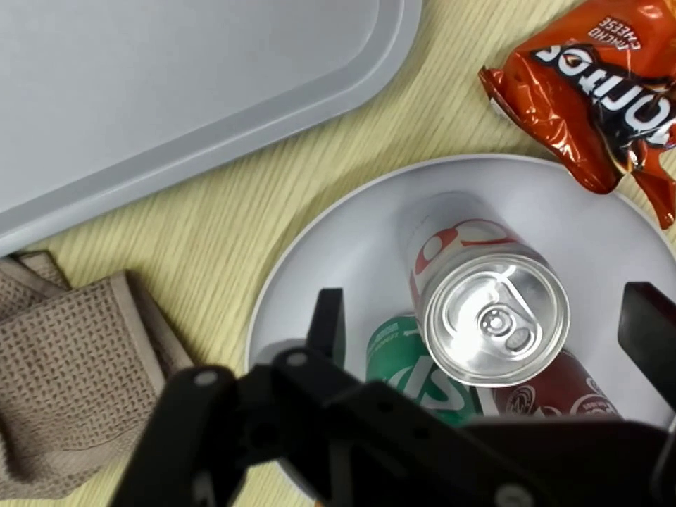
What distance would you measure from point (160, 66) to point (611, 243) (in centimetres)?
25.4

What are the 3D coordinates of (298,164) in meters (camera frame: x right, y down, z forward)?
(-0.021, -0.048, 0.276)

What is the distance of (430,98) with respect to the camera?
26.1cm

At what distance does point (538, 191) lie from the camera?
266mm

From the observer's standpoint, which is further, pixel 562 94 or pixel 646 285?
pixel 562 94

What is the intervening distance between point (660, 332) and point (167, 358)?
256mm

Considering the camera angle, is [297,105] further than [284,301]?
No

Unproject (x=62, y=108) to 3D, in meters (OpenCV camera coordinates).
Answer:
(-0.137, -0.073, 0.270)

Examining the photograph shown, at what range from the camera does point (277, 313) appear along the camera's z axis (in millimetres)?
295

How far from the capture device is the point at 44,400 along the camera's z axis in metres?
0.280

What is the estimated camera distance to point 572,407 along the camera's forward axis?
0.241m

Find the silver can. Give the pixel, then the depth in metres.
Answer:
(494,324), 0.185 metres

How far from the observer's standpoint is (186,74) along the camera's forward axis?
0.261m

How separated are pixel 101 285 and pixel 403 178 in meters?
0.168

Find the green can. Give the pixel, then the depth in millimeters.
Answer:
[416, 370], 236 millimeters

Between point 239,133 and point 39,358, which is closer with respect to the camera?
point 239,133

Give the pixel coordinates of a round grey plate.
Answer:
(608,226)

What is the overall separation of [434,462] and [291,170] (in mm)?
220

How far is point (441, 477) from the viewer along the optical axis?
7.2 cm

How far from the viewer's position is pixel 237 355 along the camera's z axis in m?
0.317
